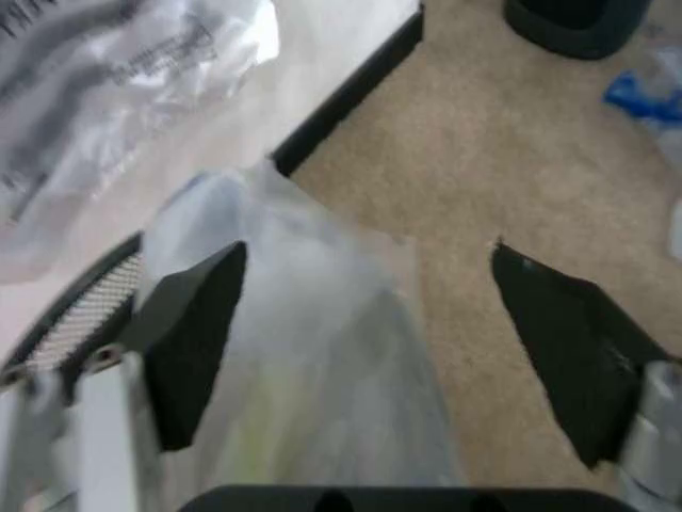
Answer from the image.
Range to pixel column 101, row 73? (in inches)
11.6in
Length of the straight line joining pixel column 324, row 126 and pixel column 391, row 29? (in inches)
7.1in
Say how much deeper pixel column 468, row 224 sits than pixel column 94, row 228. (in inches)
5.3in
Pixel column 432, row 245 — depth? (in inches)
19.1in
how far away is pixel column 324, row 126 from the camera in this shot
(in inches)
22.2in
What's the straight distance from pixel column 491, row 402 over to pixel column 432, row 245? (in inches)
6.7in
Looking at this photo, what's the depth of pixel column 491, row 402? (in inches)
15.6in
